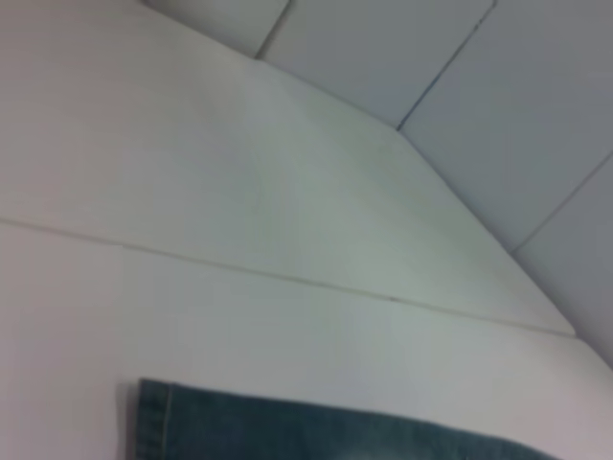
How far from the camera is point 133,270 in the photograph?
0.405m

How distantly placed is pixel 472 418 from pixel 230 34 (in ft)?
2.513

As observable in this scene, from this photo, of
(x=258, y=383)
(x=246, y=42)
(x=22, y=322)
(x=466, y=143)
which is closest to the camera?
(x=22, y=322)

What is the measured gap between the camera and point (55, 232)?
38.9 centimetres

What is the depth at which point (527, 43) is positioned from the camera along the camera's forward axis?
1.142 m

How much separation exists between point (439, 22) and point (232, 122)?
0.635 meters

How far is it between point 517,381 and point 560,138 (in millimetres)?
574

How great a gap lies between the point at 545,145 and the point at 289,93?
0.478m

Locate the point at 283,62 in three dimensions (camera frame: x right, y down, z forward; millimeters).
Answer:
(-30, -323, 1103)

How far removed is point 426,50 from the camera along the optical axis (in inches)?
47.76

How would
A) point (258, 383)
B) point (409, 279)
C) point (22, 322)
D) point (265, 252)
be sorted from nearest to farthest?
1. point (22, 322)
2. point (258, 383)
3. point (265, 252)
4. point (409, 279)

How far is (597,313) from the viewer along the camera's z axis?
3.145 feet

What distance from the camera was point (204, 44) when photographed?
939 mm

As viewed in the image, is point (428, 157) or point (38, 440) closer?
point (38, 440)

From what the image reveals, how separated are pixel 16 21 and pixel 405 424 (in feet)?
1.753

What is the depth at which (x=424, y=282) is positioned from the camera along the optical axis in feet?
2.348

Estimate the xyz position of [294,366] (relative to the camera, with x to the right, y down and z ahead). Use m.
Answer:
(-0.004, 0.098, 0.431)

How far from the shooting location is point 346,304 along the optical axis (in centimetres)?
55.2

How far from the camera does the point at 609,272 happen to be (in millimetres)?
957

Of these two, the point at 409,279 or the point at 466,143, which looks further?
the point at 466,143

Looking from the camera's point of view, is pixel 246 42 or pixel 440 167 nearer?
pixel 246 42

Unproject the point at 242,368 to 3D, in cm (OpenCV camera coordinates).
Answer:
(-3.9, 9.1, 39.5)

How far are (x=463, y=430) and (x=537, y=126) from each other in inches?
30.84
